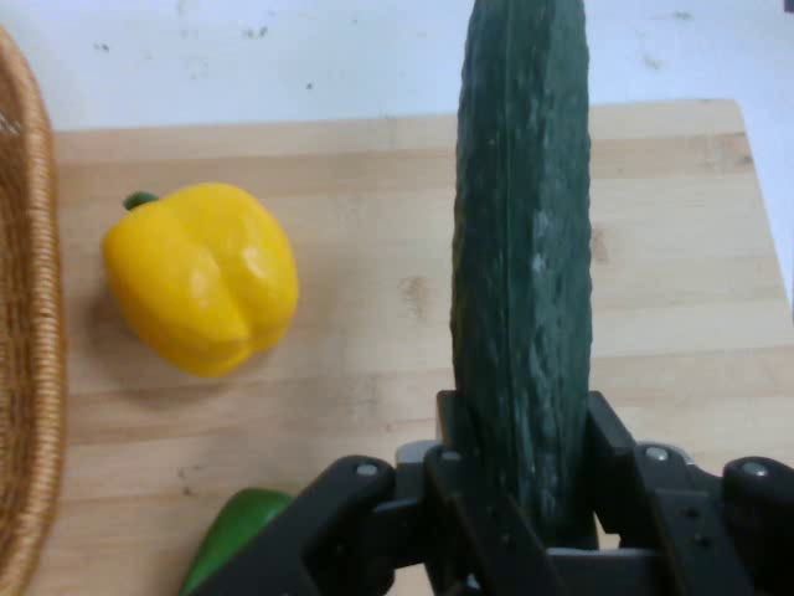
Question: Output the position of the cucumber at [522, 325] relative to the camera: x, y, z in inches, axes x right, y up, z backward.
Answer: (1.0, -0.2, -5.9)

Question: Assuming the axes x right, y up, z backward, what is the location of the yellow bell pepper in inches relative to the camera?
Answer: (-3.1, 0.6, -11.8)

